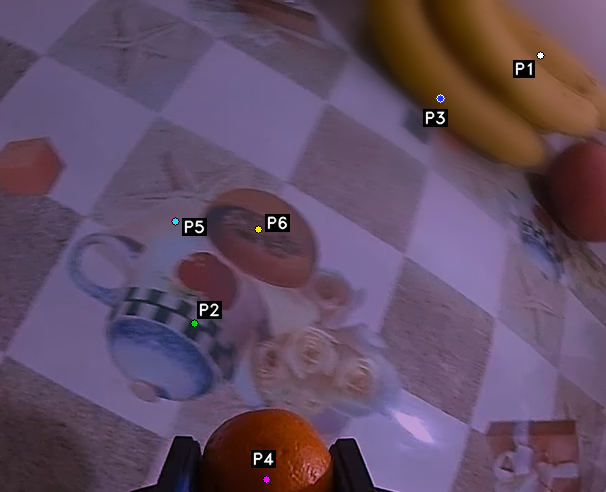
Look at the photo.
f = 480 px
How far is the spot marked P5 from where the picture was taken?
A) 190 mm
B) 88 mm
A
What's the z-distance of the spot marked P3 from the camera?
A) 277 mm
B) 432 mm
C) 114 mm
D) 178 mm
A
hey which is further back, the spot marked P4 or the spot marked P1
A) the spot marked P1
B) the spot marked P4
A
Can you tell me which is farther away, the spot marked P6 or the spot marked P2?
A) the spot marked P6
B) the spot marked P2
A
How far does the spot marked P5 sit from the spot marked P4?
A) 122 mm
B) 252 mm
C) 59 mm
A
